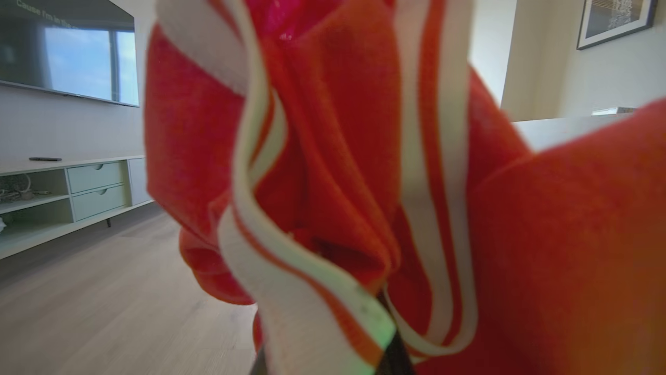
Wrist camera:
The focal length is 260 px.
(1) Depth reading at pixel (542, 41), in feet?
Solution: 5.7 ft from the camera.
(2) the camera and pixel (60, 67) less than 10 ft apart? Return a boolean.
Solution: true
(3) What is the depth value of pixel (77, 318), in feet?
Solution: 2.9 ft.
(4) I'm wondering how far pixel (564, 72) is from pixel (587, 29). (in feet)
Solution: Around 0.8 ft.
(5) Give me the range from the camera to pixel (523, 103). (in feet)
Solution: Close to 5.9 ft.
